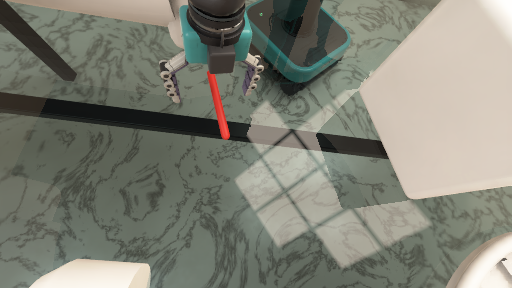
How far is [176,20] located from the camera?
40.9 centimetres

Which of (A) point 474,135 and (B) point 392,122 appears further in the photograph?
(B) point 392,122

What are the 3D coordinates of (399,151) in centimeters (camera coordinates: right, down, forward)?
(27.2, 1.4, 41.9)

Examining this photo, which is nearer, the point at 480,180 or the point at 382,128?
the point at 480,180

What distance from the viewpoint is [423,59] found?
34.3cm

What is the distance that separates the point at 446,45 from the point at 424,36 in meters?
0.039

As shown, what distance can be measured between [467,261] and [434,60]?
35.9 cm

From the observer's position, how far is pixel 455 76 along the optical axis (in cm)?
30.4

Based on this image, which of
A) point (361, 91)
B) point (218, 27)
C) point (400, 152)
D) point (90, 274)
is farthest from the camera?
point (361, 91)

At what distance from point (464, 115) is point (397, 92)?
0.115 metres

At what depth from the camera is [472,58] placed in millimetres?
282

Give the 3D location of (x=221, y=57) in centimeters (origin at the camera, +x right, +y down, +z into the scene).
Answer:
(-4.1, -10.3, 26.4)

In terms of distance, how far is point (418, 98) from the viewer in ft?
1.189

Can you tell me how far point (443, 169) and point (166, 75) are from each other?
1.454ft

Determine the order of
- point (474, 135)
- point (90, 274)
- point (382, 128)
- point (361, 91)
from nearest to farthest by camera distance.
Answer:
1. point (90, 274)
2. point (474, 135)
3. point (382, 128)
4. point (361, 91)

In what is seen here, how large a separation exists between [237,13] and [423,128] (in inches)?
13.38

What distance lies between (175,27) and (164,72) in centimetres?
16.7

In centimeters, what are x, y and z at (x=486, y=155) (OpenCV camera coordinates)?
(29.8, 1.5, 28.6)

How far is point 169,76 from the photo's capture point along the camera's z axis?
1.061 feet

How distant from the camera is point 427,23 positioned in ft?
1.074

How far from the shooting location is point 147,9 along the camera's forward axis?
386mm

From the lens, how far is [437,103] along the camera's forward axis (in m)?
0.334

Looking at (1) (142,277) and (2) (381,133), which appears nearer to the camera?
(1) (142,277)
